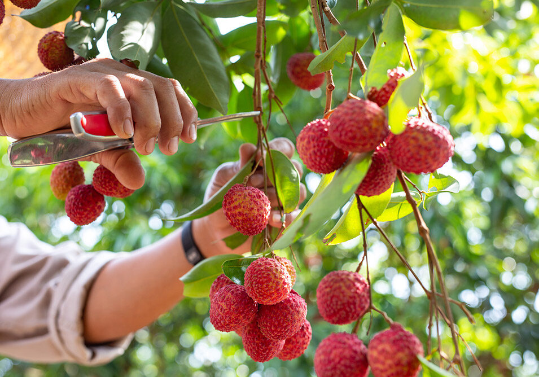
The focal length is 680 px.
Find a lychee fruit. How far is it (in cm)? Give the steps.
Position in the image: (420, 147)
Edge pixels: (389, 151), (454, 141)
Size in the image = √((454 - 389)² + (151 - 141)²) = 66 px
Actual size ≈ 3.3 cm
Depth = focal length · actual size / size in the image = 680 · 3.3 / 66 = 34.0 cm
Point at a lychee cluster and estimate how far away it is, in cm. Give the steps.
Position in the image: (373, 138)
Edge pixels: (297, 138), (454, 144)
Size in the image = √((454 - 297)² + (144 - 138)²) = 157 px
Actual size ≈ 7.9 cm
Depth = focal length · actual size / size in the image = 680 · 7.9 / 157 = 34.2 cm
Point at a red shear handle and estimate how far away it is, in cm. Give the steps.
Position in the image: (96, 125)
Edge pixels: (80, 118), (115, 134)
Size in the image = √((115 - 80)² + (134 - 118)²) = 38 px
Actual size ≈ 2.3 cm
Depth = focal length · actual size / size in the image = 680 · 2.3 / 38 = 41.2 cm
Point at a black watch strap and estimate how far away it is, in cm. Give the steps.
Position in the image: (190, 244)
Edge pixels: (185, 222), (195, 264)
Size in the image = √((195 - 185)² + (264 - 222)²) = 43 px
Actual size ≈ 5.0 cm
Depth = focal length · actual size / size in the image = 680 · 5.0 / 43 = 79.1 cm
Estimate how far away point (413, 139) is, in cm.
33.4
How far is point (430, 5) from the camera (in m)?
0.372
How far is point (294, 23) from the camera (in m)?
0.650
